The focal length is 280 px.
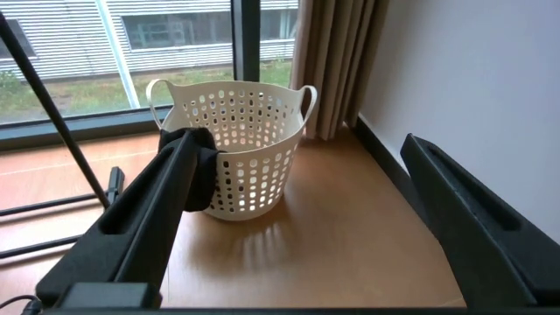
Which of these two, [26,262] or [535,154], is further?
[26,262]

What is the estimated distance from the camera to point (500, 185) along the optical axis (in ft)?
2.354

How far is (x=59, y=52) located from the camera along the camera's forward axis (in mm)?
1025

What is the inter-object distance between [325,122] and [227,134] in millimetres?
409

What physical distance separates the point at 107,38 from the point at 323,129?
911 mm

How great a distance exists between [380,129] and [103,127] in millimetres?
1150

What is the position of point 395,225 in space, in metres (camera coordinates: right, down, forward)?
(0.399, 0.228, 0.967)

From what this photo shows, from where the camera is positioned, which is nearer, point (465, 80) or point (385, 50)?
point (465, 80)

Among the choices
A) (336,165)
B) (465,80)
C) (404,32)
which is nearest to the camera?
(465,80)

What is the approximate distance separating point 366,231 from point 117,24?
1159mm

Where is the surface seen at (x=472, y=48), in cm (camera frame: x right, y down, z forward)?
(50.8, -29.2, 73.3)

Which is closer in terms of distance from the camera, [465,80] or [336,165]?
[465,80]

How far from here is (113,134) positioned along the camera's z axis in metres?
1.201

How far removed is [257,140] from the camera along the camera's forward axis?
3.600 ft

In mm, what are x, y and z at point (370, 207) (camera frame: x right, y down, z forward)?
(330, 176, 1016)

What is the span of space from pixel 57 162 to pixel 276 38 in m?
1.002

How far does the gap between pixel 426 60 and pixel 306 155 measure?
0.558 metres

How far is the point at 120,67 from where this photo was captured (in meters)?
1.125

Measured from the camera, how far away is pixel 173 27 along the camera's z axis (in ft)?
3.587

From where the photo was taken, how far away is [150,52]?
1.125m

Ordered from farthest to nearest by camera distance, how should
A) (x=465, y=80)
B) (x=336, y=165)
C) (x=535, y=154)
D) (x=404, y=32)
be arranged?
(x=336, y=165) → (x=404, y=32) → (x=465, y=80) → (x=535, y=154)

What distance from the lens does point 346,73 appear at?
1.061m

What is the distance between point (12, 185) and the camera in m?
0.986
